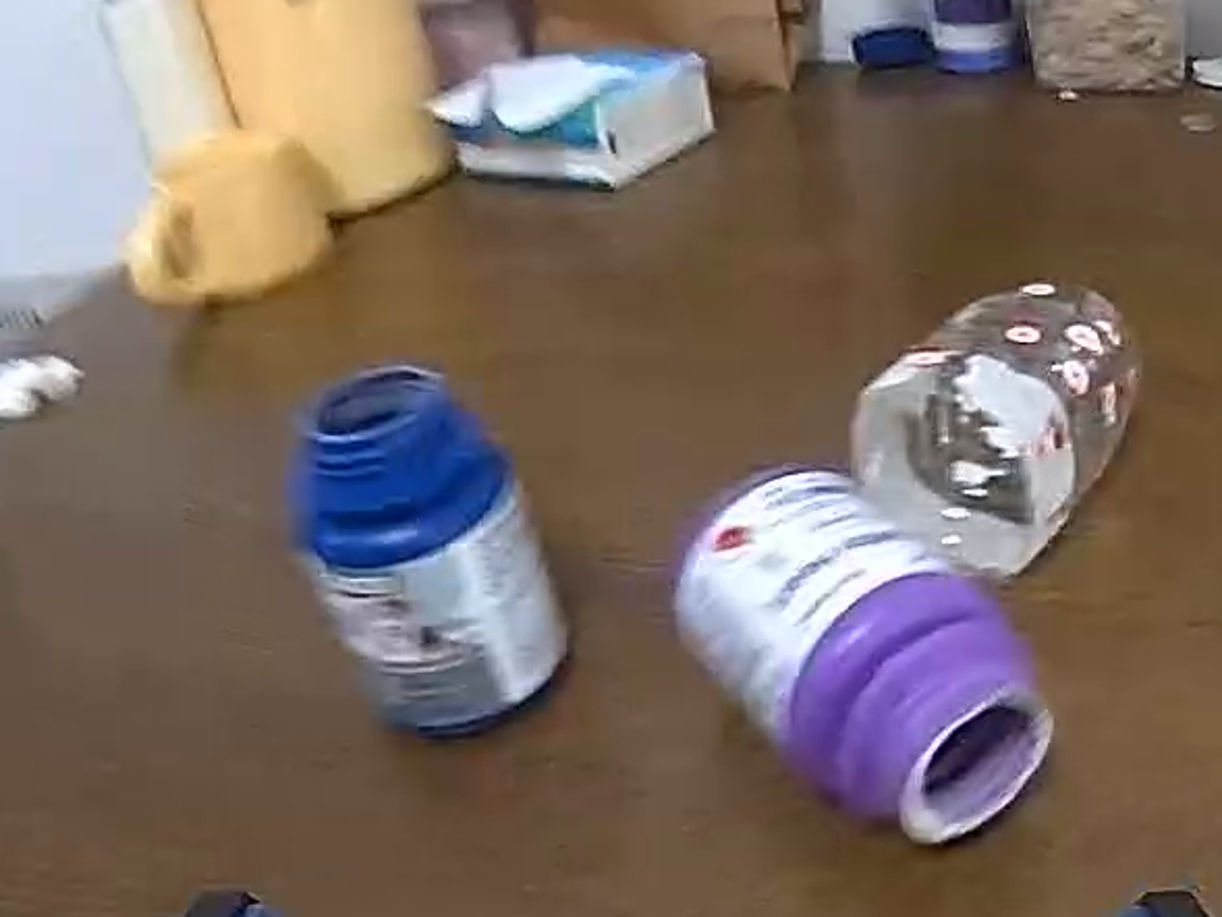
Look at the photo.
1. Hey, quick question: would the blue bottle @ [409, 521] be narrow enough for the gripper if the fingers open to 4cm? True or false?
false
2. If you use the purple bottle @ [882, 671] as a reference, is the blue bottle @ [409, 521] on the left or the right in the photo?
left
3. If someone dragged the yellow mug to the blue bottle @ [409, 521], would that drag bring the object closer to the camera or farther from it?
closer
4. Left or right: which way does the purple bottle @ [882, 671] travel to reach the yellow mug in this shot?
left
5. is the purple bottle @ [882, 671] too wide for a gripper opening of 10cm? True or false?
false
